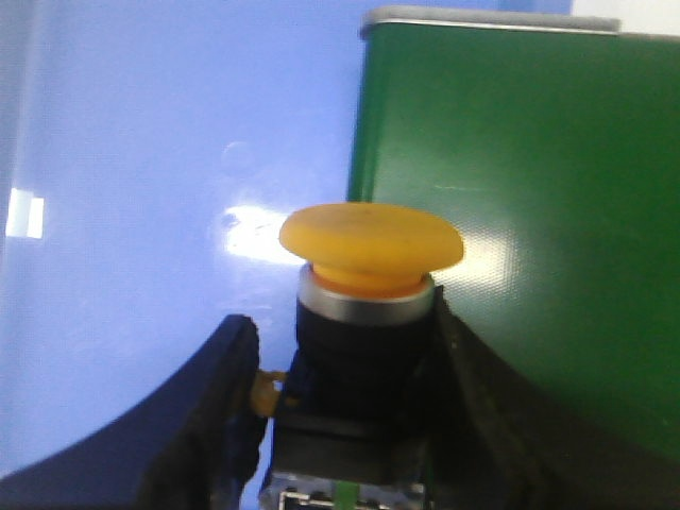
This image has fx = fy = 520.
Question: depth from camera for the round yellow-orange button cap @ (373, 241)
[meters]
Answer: I'd estimate 0.100 meters.

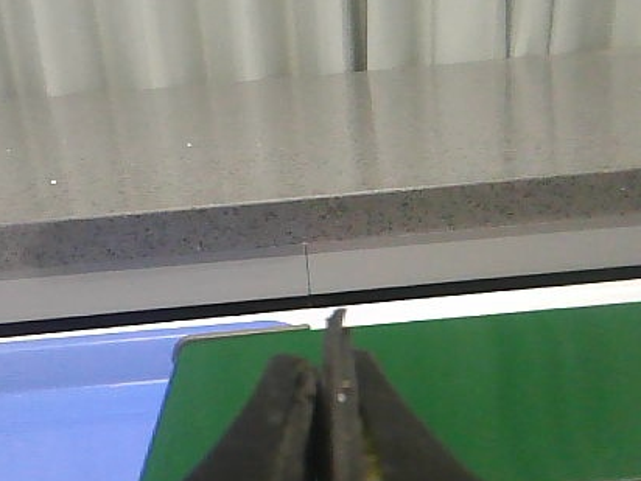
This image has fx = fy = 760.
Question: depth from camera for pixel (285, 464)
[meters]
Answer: I'd estimate 0.079 meters.

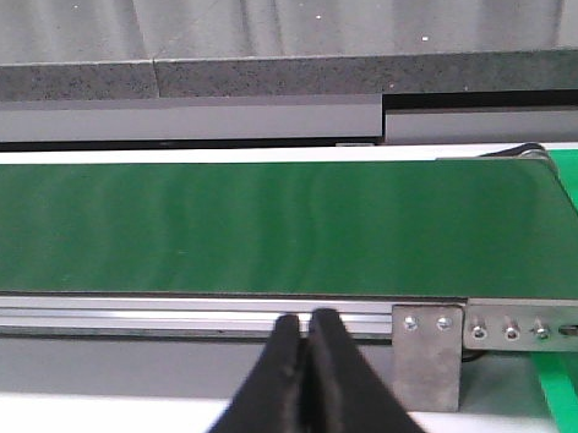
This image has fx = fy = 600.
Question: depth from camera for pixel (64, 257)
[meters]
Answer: I'd estimate 0.343 meters.

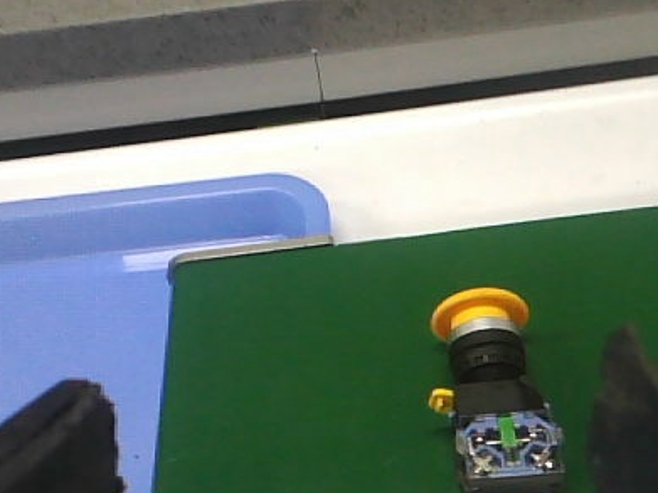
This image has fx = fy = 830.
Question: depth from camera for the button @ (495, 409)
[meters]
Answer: I'd estimate 0.298 meters.

